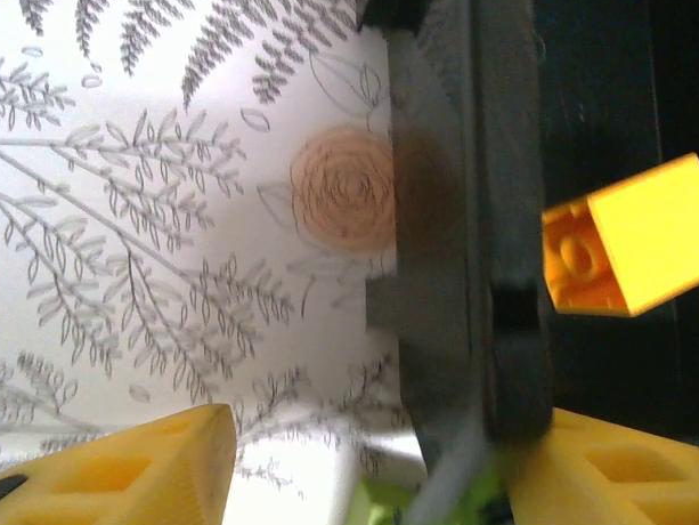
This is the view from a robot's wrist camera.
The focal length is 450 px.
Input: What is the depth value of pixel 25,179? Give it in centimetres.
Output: about 12 centimetres
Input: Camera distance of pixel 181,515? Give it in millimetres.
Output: about 69 millimetres
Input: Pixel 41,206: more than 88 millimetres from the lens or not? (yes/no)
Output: yes
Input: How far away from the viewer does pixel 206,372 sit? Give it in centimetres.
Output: about 13 centimetres
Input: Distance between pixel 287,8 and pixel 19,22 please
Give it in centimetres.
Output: about 7 centimetres
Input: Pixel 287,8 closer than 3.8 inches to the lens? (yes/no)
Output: no
